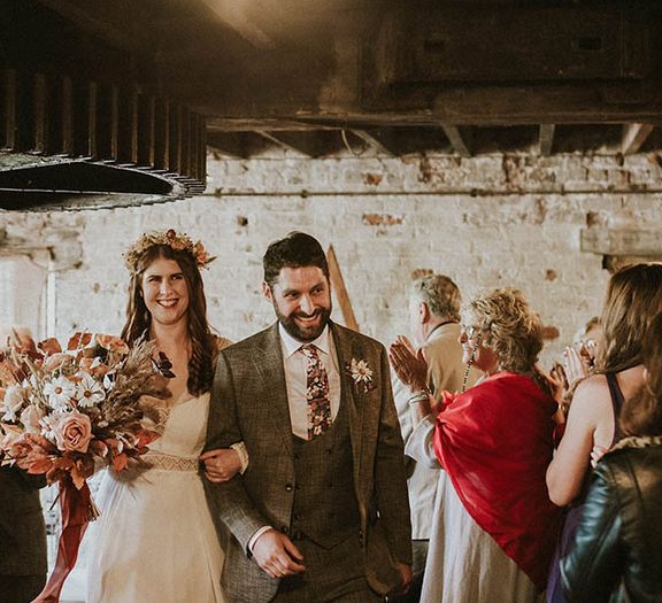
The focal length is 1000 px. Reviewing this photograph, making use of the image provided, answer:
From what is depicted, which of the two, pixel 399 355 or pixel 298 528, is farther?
pixel 399 355

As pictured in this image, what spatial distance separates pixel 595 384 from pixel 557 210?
4.88 meters

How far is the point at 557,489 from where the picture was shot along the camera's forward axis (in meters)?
2.80

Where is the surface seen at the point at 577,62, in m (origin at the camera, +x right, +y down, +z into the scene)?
(0.85, -0.83, 3.52)

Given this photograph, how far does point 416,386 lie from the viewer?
3967 mm

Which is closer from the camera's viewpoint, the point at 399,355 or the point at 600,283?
the point at 399,355

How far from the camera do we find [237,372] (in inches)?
125

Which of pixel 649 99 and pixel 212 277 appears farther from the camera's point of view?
pixel 212 277

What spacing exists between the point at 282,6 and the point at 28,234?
5.03m

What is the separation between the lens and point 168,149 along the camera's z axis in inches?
100

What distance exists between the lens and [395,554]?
3130 mm

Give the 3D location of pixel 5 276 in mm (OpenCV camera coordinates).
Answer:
(-2626, -204, 8041)

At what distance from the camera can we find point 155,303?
339cm

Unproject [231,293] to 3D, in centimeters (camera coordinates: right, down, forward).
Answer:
(-76, -6, 769)

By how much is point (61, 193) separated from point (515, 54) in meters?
1.64

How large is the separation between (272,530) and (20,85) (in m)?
1.47

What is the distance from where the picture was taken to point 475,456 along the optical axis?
3294 mm

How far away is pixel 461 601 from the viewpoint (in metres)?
3.65

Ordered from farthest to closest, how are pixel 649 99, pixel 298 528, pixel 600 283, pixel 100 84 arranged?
pixel 600 283 > pixel 649 99 > pixel 298 528 > pixel 100 84

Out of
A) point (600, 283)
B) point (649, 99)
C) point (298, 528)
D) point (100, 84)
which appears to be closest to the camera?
point (100, 84)

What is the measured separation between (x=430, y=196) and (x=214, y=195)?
1651mm

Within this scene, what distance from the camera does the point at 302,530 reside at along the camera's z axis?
3.03m

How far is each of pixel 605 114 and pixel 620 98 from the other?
0.37ft
